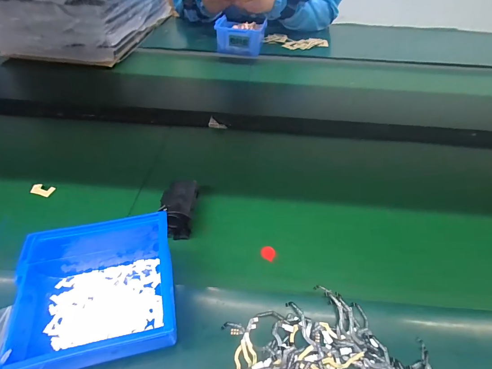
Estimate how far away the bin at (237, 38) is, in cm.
75.1
